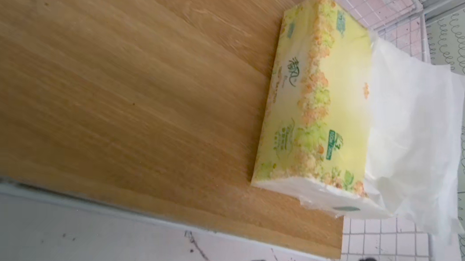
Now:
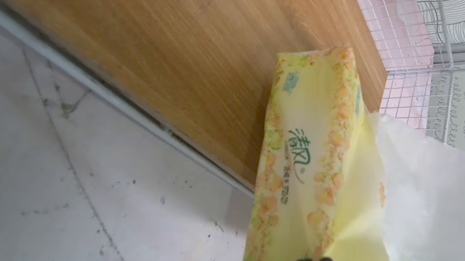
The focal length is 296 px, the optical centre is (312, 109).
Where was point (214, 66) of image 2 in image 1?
[56, 87]
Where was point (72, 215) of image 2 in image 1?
out of view
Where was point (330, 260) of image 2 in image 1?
moved
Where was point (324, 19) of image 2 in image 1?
[235, 1]
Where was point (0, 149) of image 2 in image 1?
out of view
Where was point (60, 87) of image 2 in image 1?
out of view
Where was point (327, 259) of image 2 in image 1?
moved
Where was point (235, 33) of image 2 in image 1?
[85, 42]
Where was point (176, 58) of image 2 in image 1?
out of view
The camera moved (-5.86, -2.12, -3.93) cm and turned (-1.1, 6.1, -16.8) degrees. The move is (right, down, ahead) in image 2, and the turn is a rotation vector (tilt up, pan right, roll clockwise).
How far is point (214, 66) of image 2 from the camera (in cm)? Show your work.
Same point in image 1: (56, 87)
Lens distortion: small
With the camera's turn undone = (56, 87) rotated by (1.1, -6.1, 16.8) degrees = (15, -7)
Shift in x = 15 - 214 = -199 px
Pixels from centre = 15 - 312 = -297 px
Depth = (focal length × move right - pixels from centre × move ahead) / shift = (296 × (-5.86) - (-297) × (-3.93)) / (-199) = (-1734.56 - 1167.21) / (-199) = -2901.77 / (-199) = 14.6 cm
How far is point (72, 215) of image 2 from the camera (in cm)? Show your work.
Same point in image 1: out of view, so can't triangulate
Depth ≈ 11.0 cm
